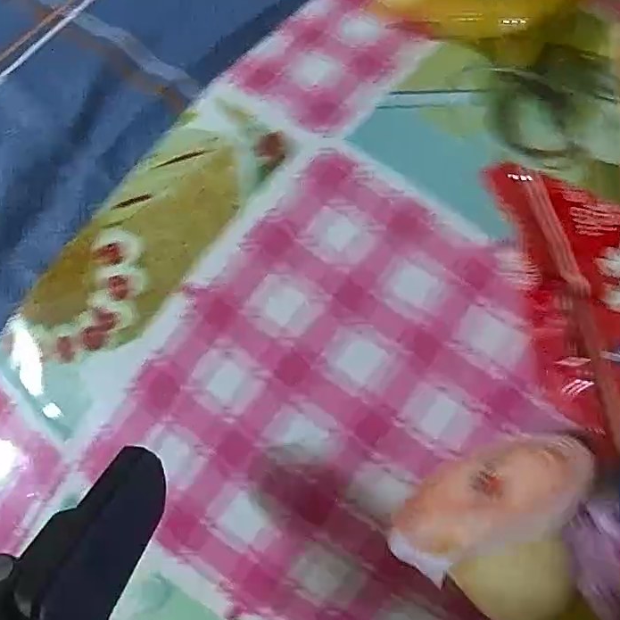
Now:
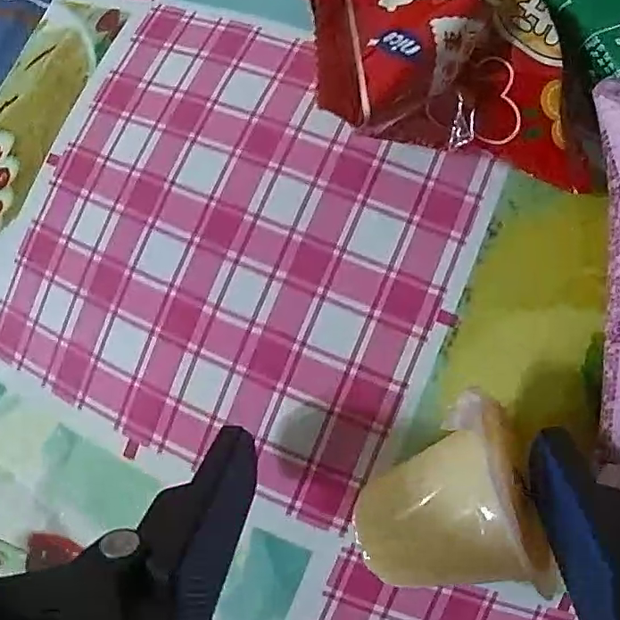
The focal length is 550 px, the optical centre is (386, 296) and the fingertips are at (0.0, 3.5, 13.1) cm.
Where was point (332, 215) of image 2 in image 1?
[487, 443]
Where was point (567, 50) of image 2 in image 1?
out of view
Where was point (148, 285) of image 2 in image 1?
[280, 464]
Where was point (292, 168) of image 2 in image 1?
[451, 383]
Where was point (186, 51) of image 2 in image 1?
[354, 214]
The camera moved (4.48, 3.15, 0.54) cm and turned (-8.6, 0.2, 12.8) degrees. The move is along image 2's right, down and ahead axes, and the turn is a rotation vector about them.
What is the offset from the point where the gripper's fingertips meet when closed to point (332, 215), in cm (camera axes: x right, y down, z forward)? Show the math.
Match in image 1: (487, 443)
Lens distortion: small
With the camera's turn undone = (487, 443) rotated by (8.6, -0.2, -12.8) degrees = (503, 333)
Parallax in x = 503 − 332 = 171 px
Pixels from centre = 503 − 386 = 117 px
Depth = (focal length × move right − pixels from centre × move ahead) / parallax = (550 × 4.48 − 117 × 0.54) / 171 = (2464 − 63.18) / 171 = 2400.82 / 171 = 14.0 cm
Right of the camera = (x − centre x) × depth / focal length = (332 − 386) × 14.0 / 550 = -1.4 cm
Down from the camera = (y − centre y) × depth / focal length = (215 − 296) × 14.0 / 550 = -2.1 cm
From the fingertips = (right, down, depth) − fingertips = (-1.4, -2.1, 14.0) − (0.0, 3.5, 13.1) = (-1.4, -5.6, 0.9) cm
Between the fingers? no
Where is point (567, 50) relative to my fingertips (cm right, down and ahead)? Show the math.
Match in image 1: out of view, so can't triangulate
Depth ≈ 13.7 cm
Right of the camera ≈ 5.1 cm
Down from the camera ≈ -6.9 cm
From the fingertips = (right, down, depth) − fingertips = (5.1, -6.9, 13.7) − (0.0, 3.5, 13.1) = (5.1, -10.4, 0.6) cm
Between the fingers? no
